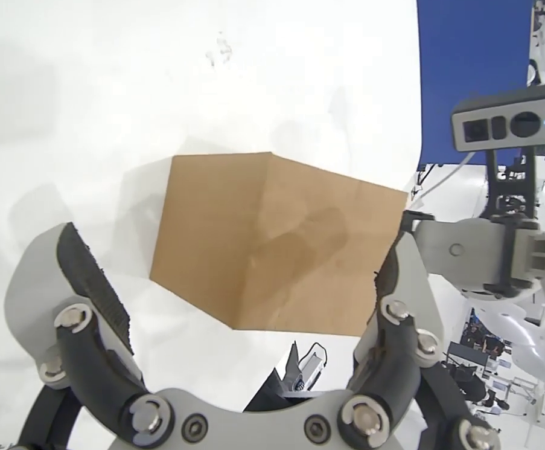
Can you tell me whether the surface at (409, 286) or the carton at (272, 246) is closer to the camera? surface at (409, 286)
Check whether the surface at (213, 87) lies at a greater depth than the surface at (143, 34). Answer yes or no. yes
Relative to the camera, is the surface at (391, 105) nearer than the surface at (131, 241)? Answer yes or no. no
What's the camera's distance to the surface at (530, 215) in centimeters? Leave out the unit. 22.6
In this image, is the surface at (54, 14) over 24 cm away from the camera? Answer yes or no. no
